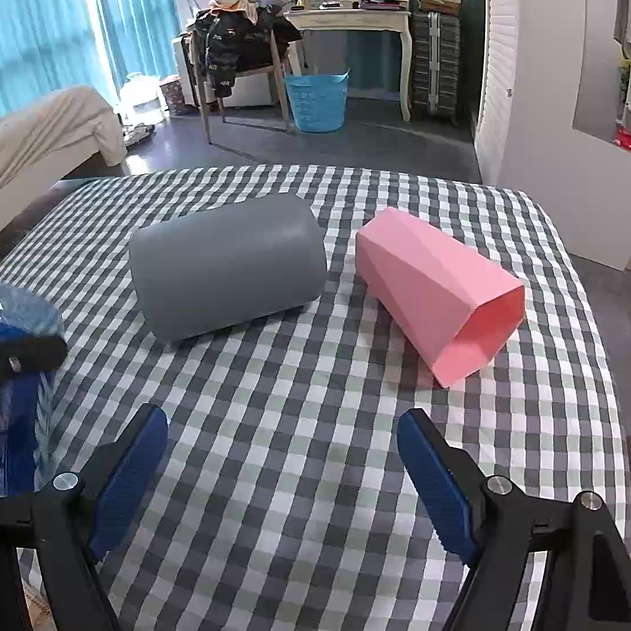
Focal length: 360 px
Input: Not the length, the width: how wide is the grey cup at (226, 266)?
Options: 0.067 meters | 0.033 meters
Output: 0.067 meters
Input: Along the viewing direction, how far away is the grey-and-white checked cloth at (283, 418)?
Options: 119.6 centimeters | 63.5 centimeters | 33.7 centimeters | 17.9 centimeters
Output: 17.9 centimeters
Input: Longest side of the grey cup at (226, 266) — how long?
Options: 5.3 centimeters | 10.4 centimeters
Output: 10.4 centimeters
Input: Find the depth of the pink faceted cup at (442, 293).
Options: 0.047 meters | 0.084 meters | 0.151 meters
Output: 0.151 meters
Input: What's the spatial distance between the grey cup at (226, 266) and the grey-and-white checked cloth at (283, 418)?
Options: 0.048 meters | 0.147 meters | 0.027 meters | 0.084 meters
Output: 0.084 meters
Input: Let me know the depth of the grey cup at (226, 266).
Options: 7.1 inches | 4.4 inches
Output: 7.1 inches
